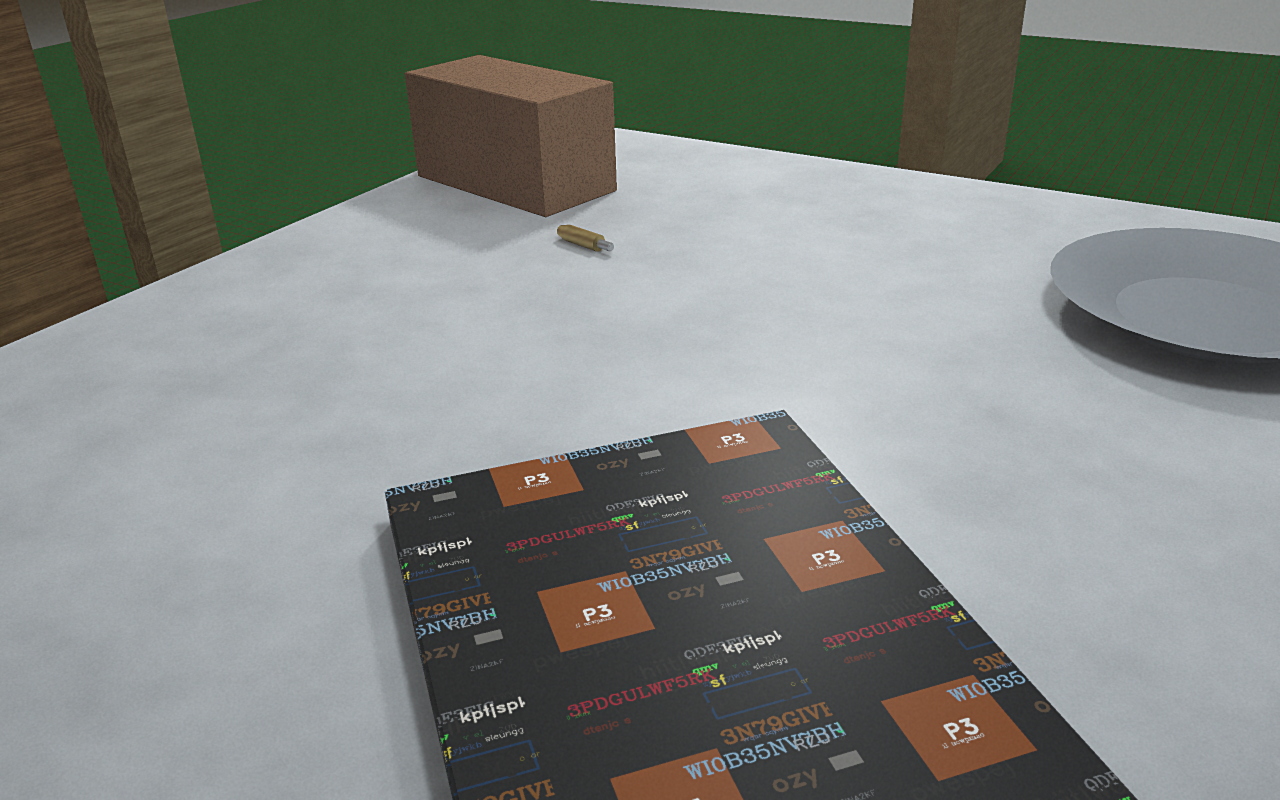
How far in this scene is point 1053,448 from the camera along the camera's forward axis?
1.491 feet

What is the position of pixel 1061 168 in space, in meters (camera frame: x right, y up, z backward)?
(1.178, 0.647, -3.007)

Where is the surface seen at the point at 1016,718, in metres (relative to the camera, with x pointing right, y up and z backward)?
(0.106, -0.090, -0.304)

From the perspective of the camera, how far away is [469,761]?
0.971 ft

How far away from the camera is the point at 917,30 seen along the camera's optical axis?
95.18 inches

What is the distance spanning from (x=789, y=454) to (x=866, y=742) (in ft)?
0.483

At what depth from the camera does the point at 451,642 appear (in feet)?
1.106

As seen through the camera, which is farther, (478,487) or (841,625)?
(478,487)

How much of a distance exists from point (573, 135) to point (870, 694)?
0.483 metres

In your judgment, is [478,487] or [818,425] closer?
[478,487]

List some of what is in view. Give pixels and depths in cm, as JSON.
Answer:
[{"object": "plug", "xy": [584, 238], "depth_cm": 65.7}]

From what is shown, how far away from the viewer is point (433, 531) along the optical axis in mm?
388

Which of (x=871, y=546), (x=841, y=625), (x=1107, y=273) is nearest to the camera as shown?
(x=841, y=625)

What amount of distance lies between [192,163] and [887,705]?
5.818 ft

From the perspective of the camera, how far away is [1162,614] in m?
0.364

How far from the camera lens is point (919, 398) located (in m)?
0.494

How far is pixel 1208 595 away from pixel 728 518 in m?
0.167

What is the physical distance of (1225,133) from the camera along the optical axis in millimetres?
3251
